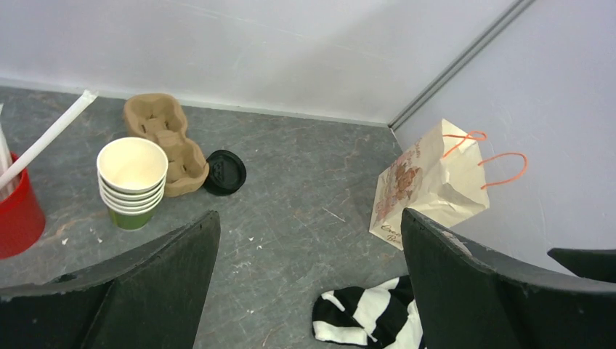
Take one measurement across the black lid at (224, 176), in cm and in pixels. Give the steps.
Physical size ≈ 9.9 cm
Endpoints: (222, 195), (228, 151)
Size in the image = √((228 - 222)² + (195 - 151)²) = 44 px
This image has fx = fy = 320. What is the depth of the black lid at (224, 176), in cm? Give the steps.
Distance = focal length × physical size / size in the image = 320 × 9.9 / 44 = 72.0 cm
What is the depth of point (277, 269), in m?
0.65
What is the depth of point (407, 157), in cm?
82.2
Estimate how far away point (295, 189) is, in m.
0.78
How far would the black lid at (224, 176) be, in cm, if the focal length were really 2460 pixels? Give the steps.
Distance = focal length × physical size / size in the image = 2460 × 9.9 / 44 = 553.5 cm
